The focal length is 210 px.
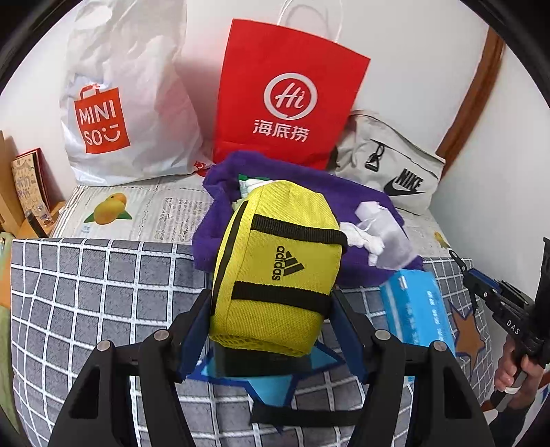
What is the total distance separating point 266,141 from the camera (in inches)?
13.62

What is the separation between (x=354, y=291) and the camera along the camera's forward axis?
0.898 ft

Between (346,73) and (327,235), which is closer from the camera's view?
(327,235)

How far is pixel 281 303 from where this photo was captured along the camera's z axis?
0.353 feet

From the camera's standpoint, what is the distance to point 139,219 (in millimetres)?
257

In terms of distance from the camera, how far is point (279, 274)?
114mm

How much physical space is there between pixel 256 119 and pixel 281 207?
0.253 meters

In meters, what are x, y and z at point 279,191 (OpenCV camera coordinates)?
(0.005, -0.031, 0.138)

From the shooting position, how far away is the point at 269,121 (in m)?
0.314

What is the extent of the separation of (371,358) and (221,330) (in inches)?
2.88

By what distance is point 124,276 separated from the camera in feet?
0.638

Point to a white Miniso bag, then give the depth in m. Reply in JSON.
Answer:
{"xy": [113, 113], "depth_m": 0.169}

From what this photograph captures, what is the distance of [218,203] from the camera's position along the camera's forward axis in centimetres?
25.0

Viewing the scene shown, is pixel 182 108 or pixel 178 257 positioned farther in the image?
pixel 182 108

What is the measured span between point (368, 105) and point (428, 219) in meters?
0.361

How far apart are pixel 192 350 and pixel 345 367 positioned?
0.662ft

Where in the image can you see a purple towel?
(309, 185)

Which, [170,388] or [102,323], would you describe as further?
[102,323]

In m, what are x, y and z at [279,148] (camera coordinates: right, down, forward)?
(0.014, -0.164, 0.357)
